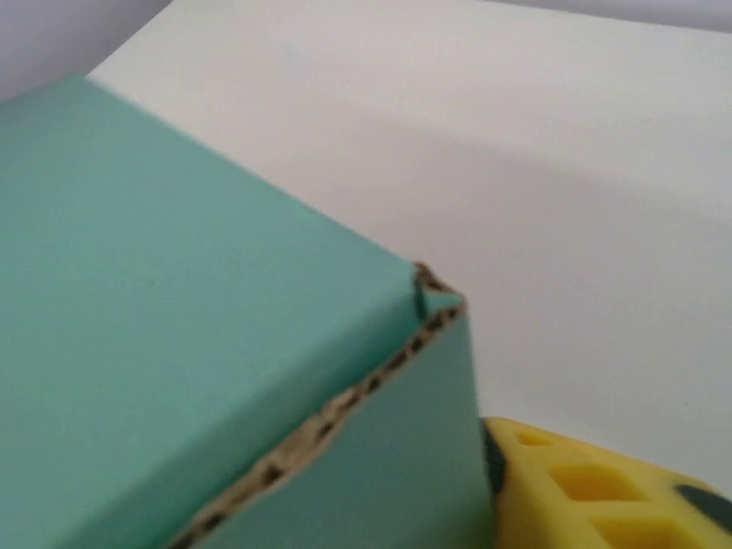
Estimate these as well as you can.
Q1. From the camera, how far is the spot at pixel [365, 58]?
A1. About 0.434 m

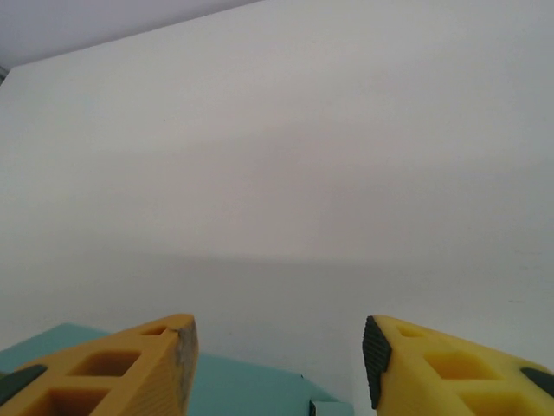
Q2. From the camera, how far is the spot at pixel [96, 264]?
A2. About 0.341 m

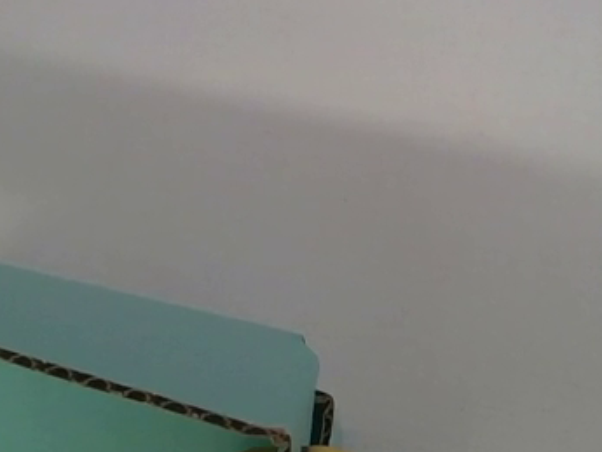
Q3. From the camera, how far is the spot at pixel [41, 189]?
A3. About 0.252 m

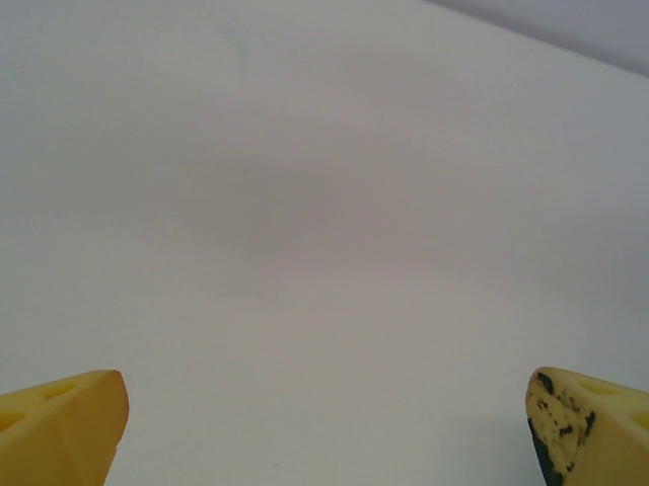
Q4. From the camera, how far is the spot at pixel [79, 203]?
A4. About 0.250 m

